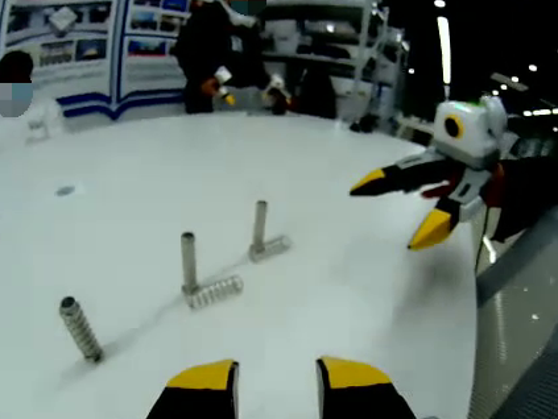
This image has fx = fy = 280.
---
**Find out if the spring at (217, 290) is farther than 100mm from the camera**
yes

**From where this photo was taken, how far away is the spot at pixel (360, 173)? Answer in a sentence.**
The z-distance from the camera to the spot at pixel (360, 173) is 660mm.

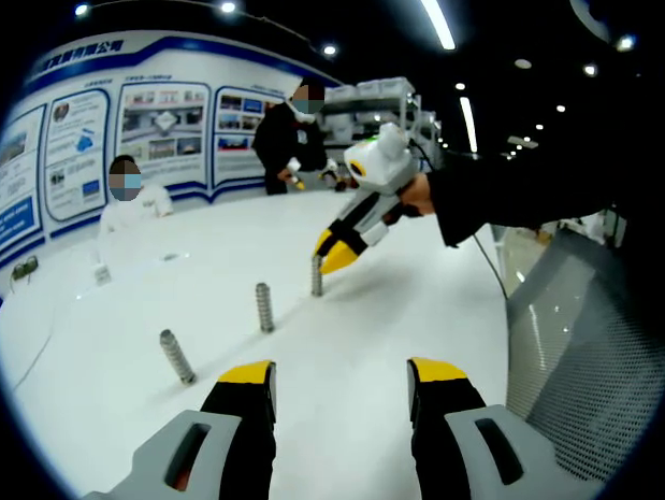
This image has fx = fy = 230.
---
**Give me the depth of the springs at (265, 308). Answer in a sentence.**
The distance between the lens and the springs at (265, 308) is 225mm.

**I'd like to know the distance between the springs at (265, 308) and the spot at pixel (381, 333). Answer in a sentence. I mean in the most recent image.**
Measured in 3D, the distance from the springs at (265, 308) to the spot at pixel (381, 333) is 130mm.

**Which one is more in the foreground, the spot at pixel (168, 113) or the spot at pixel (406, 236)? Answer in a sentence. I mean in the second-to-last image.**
Out of the spot at pixel (168, 113) and the spot at pixel (406, 236), closest to the camera is the spot at pixel (406, 236).

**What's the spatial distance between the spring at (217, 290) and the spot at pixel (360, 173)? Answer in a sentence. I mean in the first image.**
The distance separating the spring at (217, 290) and the spot at pixel (360, 173) is roughly 522mm.

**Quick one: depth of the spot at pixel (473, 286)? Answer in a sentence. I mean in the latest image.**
Looking through the camera, the spot at pixel (473, 286) is about 338mm away.

